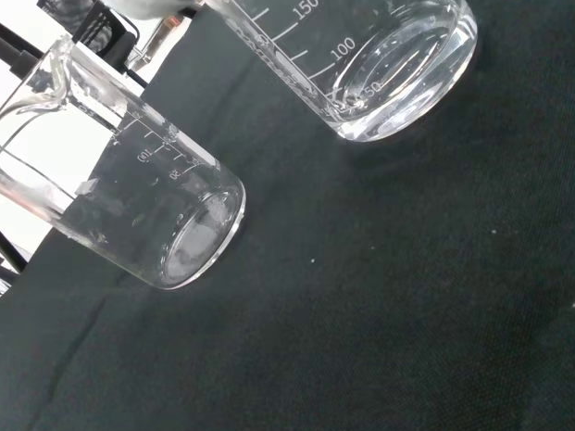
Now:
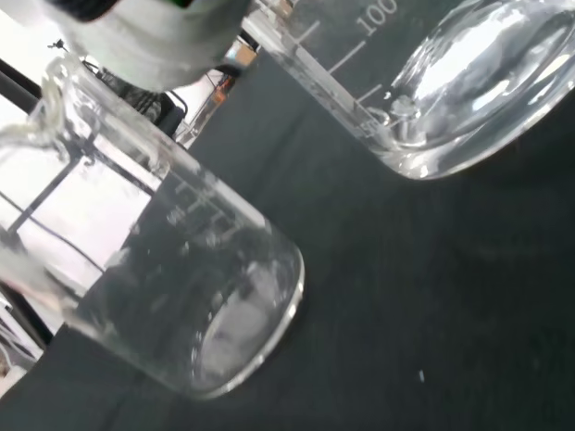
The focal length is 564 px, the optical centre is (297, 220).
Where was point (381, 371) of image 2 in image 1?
[291, 263]
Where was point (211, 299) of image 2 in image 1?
[176, 219]
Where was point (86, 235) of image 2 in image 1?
[82, 171]
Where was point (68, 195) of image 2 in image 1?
[69, 141]
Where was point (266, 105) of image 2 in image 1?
[218, 51]
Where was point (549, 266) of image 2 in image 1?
[392, 194]
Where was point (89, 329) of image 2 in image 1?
[84, 240]
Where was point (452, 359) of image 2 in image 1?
[332, 252]
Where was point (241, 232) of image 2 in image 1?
[197, 169]
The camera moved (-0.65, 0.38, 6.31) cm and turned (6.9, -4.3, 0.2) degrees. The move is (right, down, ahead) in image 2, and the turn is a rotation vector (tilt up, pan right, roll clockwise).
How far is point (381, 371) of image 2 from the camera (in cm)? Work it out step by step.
Same point in image 1: (291, 263)
Lens distortion: small
With the camera's turn undone = (291, 263) rotated by (-6.9, 4.3, -0.2) degrees = (334, 332)
Disparity in x = 334 - 381 = -47 px
Pixels from centre = 334 - 297 = 37 px
Depth = (focal length × move right - pixels from centre × move ahead) / disparity = (564 × (-0.65) - 37 × 6.31) / (-47) = (-366.6 - 233.47) / (-47) = -600.07 / (-47) = 12.8 cm
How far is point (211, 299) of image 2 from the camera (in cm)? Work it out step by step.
Same point in image 1: (176, 219)
Lens distortion: small
With the camera's turn undone = (176, 219) rotated by (-6.9, 4.3, -0.2) degrees = (219, 287)
Disparity in y = 287 - 299 = -12 px
Pixels from centre = 287 - 220 = 67 px
Depth = (focal length × move down - pixels from centre × move ahead) / disparity = (564 × 0.38 - 67 × 6.31) / (-12) = (214.32 - 422.77) / (-12) = -208.45 / (-12) = 17.4 cm
